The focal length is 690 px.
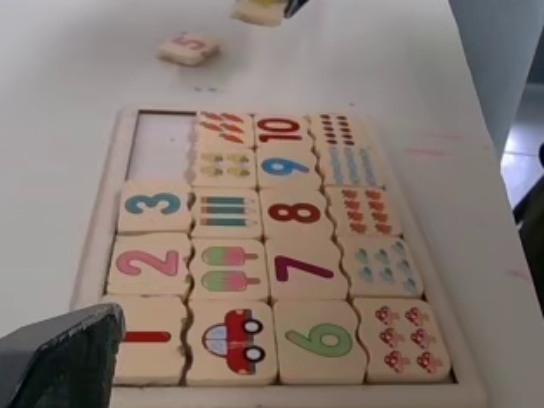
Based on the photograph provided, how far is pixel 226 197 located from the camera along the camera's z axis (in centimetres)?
28.7

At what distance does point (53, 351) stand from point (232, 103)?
0.305m

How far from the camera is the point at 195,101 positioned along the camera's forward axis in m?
0.370

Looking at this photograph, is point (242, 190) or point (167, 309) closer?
point (167, 309)

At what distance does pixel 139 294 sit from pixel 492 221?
0.158 m

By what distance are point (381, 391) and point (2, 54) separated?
302 millimetres

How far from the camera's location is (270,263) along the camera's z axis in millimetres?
250

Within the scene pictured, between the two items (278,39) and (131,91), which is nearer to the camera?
(131,91)

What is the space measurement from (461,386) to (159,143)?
0.182 metres

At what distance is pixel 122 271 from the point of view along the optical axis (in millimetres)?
241

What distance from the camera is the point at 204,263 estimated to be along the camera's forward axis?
0.248 m

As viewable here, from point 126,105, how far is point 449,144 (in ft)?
0.552

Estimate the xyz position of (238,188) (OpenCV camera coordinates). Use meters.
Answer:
(-0.014, -0.006, 0.293)

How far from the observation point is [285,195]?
0.956 ft

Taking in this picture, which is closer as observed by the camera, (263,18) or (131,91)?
(131,91)

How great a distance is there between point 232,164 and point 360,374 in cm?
13.2

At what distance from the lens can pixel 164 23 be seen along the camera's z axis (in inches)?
18.14

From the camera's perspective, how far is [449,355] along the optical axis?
220 millimetres

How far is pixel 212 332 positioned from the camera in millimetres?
218

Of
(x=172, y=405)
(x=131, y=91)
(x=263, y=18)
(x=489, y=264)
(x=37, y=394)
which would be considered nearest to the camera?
(x=37, y=394)

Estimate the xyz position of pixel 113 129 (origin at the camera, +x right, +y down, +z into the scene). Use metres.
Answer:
(-0.075, -0.035, 0.333)

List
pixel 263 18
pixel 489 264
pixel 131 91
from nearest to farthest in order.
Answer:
pixel 489 264
pixel 131 91
pixel 263 18

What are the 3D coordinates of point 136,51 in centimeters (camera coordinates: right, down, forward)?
(-8.1, -9.1, 41.8)
